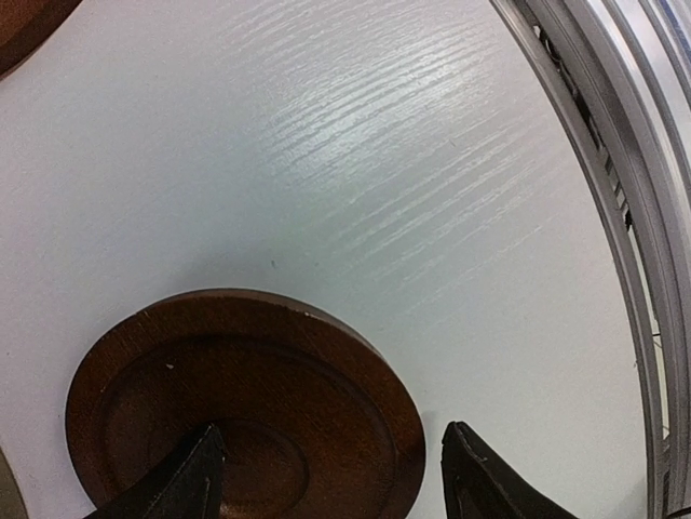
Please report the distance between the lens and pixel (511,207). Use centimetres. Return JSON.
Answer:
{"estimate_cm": 10.3}
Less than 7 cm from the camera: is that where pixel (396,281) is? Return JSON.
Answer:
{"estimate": false}
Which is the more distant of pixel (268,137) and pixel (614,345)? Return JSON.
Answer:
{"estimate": "pixel (614,345)"}
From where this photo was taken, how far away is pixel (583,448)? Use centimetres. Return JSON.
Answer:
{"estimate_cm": 12.0}
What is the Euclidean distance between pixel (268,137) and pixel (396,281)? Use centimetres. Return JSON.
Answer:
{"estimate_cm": 5.2}
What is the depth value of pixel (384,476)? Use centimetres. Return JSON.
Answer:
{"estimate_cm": 9.4}
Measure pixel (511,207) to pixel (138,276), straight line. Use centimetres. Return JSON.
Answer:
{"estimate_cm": 11.0}
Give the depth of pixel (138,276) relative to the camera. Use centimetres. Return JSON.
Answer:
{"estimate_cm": 9.1}
